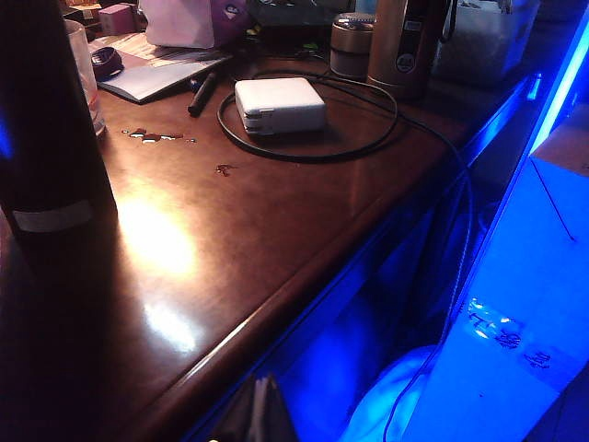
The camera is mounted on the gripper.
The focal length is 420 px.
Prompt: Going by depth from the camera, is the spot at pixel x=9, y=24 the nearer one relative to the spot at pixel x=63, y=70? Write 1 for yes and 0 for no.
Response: 1

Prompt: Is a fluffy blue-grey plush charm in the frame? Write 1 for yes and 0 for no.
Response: 0

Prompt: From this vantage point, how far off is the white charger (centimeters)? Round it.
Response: About 39 cm.

